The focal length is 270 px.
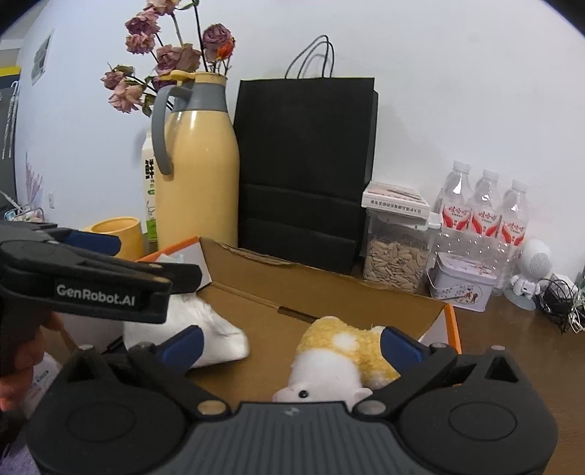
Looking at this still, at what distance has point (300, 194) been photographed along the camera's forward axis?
44.1 centimetres

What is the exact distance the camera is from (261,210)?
481mm

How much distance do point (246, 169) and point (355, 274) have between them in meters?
0.271

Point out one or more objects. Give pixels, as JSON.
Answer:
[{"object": "desk", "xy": [512, 350]}]

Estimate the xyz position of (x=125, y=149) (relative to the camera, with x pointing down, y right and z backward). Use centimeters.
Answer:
(-37.3, -54.7, -70.6)

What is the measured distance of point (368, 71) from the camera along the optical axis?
1.356ft

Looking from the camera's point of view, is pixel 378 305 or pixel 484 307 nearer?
pixel 378 305

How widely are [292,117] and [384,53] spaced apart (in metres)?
0.241

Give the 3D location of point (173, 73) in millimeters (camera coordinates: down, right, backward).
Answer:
(-257, -162, -275)

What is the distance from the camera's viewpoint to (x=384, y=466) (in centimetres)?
3.7

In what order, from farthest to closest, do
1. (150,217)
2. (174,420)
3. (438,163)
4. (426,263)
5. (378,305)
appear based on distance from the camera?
(150,217) > (438,163) > (426,263) > (378,305) > (174,420)

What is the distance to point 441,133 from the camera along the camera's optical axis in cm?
41.0

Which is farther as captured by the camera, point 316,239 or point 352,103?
point 316,239

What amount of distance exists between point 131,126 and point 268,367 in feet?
2.719

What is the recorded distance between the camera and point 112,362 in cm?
7.2

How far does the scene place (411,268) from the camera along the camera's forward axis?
39.4 cm

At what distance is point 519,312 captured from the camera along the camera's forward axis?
0.367 m

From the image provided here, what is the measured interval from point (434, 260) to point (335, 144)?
0.257m
